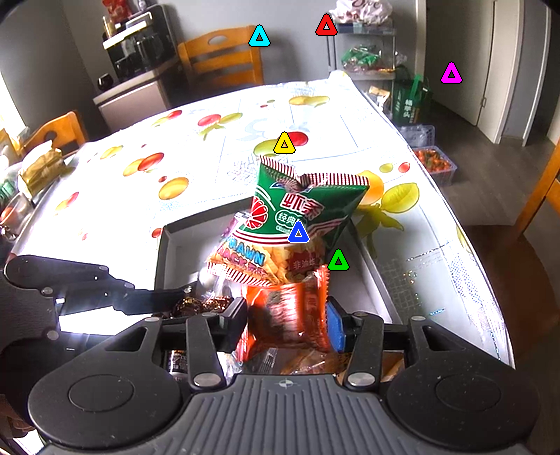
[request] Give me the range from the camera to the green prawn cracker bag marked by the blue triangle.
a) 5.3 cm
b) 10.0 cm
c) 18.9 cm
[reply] c)
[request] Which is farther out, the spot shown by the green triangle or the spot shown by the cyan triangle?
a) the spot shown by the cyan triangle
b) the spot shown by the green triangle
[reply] a)
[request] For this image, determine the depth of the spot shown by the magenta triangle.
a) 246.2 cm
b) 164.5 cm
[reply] b)
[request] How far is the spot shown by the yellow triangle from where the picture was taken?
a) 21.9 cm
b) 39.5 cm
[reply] b)
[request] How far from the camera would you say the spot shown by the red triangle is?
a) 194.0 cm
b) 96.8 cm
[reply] b)
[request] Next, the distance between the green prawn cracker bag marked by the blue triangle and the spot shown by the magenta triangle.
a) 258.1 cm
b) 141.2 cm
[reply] a)
